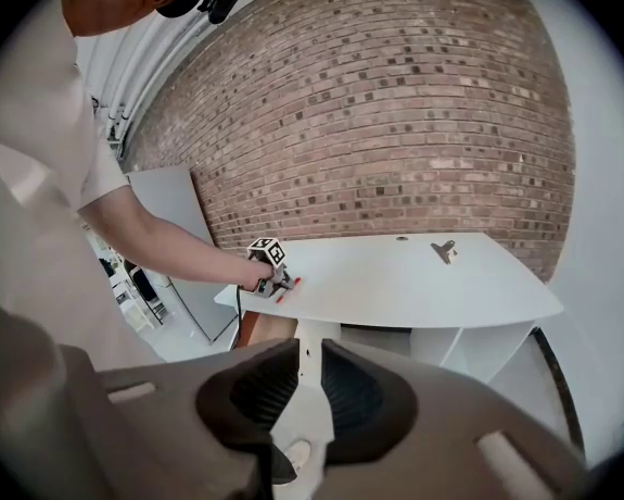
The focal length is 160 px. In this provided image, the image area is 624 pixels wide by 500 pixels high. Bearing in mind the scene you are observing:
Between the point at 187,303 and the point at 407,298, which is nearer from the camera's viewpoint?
the point at 407,298

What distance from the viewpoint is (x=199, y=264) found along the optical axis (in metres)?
0.291

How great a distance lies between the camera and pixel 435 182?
66.7 centimetres

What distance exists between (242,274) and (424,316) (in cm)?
46.9

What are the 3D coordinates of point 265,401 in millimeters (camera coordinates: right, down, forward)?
(-25, 82, 67)

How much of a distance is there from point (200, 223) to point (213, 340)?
3.437 ft

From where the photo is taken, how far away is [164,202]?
93.6 cm

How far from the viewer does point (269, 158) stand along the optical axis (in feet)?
3.010

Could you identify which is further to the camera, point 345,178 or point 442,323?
point 345,178

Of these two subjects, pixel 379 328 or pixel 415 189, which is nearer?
pixel 415 189

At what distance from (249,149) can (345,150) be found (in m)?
0.617

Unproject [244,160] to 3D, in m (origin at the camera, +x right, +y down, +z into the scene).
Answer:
(-0.444, -0.602, 0.978)

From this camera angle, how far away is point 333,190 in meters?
0.877

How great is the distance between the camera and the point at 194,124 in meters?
0.985

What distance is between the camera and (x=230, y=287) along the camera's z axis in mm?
659

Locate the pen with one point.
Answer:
[297, 280]

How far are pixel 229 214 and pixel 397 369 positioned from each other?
1.397 metres

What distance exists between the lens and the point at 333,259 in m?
0.732
